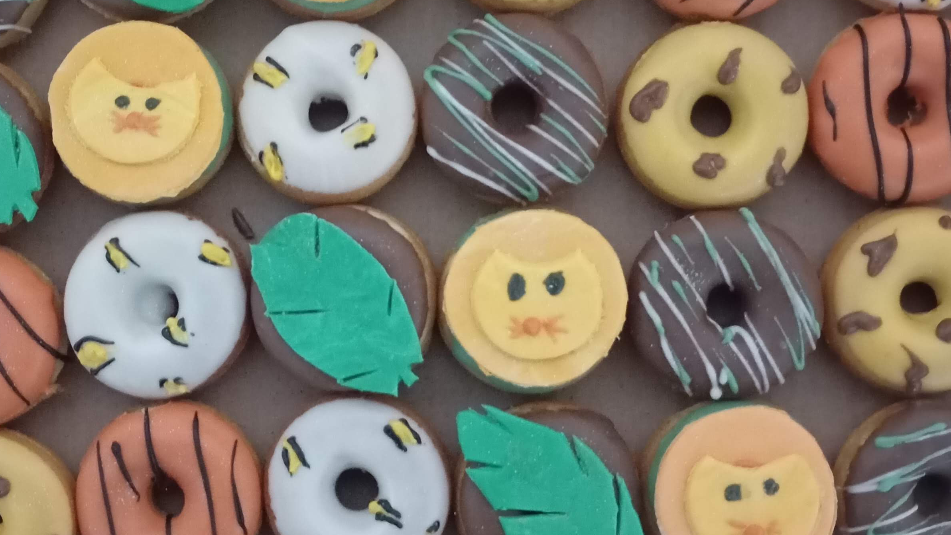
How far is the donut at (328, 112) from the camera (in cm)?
39.3
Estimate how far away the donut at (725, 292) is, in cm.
37.8
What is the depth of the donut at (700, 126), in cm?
37.8
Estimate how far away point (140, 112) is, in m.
0.371
